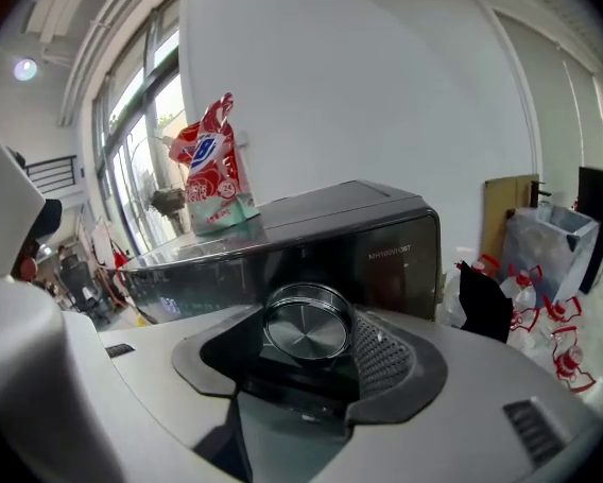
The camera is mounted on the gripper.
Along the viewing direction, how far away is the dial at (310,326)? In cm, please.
10.0 centimeters.
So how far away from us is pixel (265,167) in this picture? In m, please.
0.846 meters.
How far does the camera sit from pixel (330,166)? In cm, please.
76.8 centimeters.
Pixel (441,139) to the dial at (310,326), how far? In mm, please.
1025 millimeters.
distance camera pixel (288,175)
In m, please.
0.839 meters.
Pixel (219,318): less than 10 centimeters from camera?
Yes.
